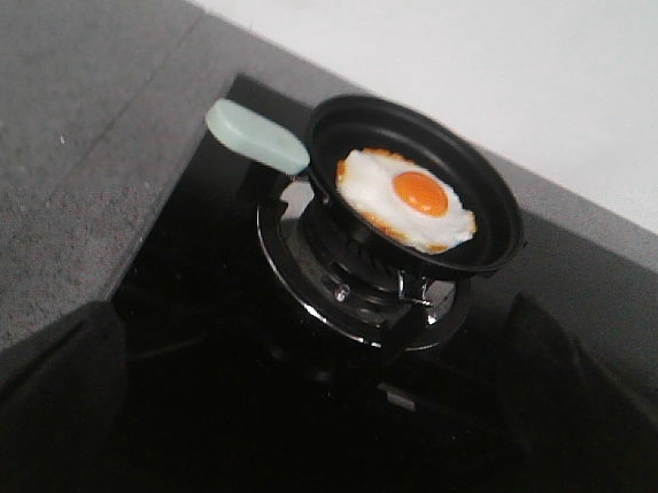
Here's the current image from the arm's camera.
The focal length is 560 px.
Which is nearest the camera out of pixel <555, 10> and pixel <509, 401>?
pixel <509, 401>
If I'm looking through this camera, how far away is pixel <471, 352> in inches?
approx. 16.5 inches
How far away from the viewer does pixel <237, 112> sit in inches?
approx. 11.2 inches
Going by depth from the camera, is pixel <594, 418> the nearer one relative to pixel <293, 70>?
yes
